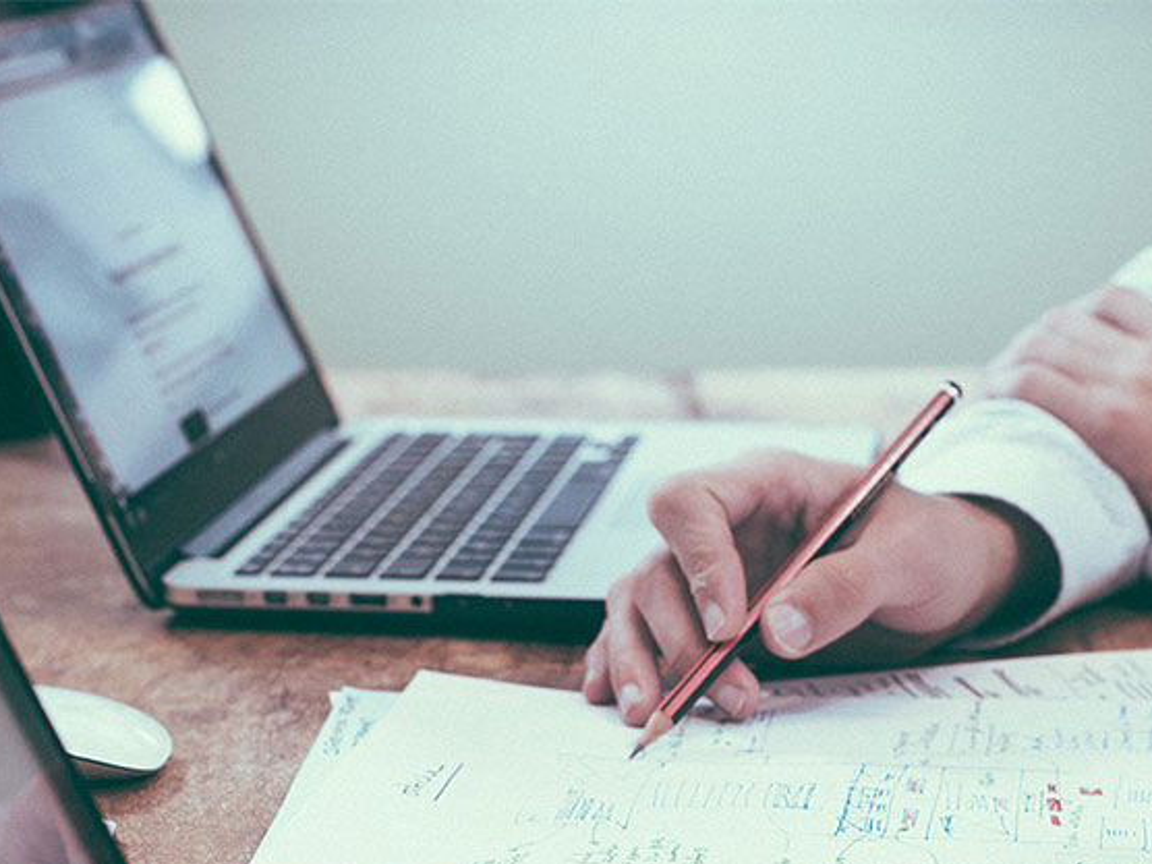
Question: Which has the larger depth value, the laptop keyboard at (x=446, y=508) or the orange pencil at (x=798, y=562)? Reply in plain English.
Answer: The more distant is the laptop keyboard.

Question: Which sits in front relative to the camera, the spot at pixel (x=595, y=825) or the spot at pixel (x=1092, y=353)? Reply in plain English.
Answer: The spot at pixel (x=595, y=825) is closest.

Question: Can you estimate how far the shirt cuff at (x=1041, y=494) is from the laptop keyboard at (x=446, y=508)? Reply in plain English.
Answer: Roughly 20.5 centimetres in a straight line.

Question: Camera distance of the shirt cuff at (x=1041, y=494)? Reply in plain English.
Answer: 69.8 centimetres.

Question: What's the depth of the spot at pixel (x=1140, y=713) in this frame? Reply in plain English.
Answer: 61.5 centimetres from the camera.

